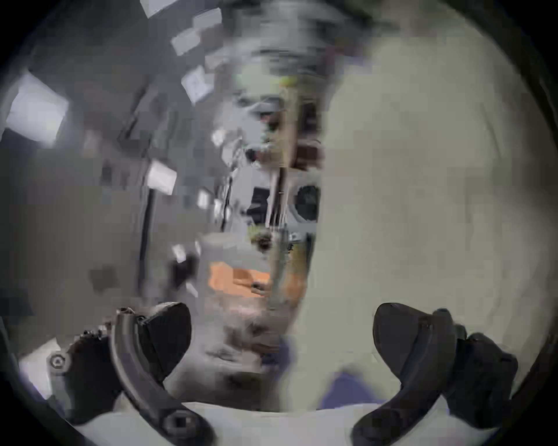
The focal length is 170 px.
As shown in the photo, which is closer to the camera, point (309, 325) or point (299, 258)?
point (309, 325)

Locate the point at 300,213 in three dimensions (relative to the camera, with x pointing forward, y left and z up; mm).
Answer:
(1537, -194, 95)

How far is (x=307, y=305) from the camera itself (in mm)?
797

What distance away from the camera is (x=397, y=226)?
1.302ft

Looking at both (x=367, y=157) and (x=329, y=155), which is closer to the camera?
(x=367, y=157)

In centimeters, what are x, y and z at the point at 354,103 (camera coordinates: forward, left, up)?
(73.0, -43.7, 69.8)

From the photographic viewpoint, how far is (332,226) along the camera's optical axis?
2.714 feet

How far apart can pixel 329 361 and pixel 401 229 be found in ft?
1.631

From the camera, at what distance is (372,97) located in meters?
0.547

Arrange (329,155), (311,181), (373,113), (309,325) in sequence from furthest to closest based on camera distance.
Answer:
1. (311,181)
2. (329,155)
3. (309,325)
4. (373,113)

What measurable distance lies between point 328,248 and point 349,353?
1.647 ft

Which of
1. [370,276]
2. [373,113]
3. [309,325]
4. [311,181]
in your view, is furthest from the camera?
[311,181]

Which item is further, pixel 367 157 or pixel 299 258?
pixel 299 258

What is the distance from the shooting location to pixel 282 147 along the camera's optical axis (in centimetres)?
184.4

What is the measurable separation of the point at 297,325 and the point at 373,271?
0.579m

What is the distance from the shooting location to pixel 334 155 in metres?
0.966

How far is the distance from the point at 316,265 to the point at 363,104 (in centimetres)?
90.9

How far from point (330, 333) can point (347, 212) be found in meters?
0.514

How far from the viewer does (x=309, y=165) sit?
164.9 cm

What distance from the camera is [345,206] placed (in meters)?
0.733

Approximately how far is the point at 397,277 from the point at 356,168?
52.2cm

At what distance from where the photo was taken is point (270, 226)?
4.884 feet

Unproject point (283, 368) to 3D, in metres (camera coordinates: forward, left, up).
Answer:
(0.691, -0.023, -0.809)
